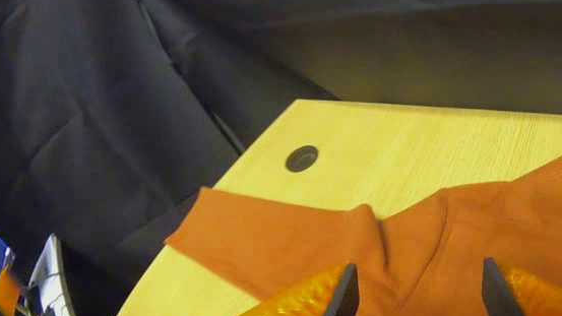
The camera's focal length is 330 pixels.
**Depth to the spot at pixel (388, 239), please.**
30 centimeters

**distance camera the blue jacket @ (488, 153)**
no blue jacket visible

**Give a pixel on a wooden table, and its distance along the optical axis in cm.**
(426, 151), 36 centimeters

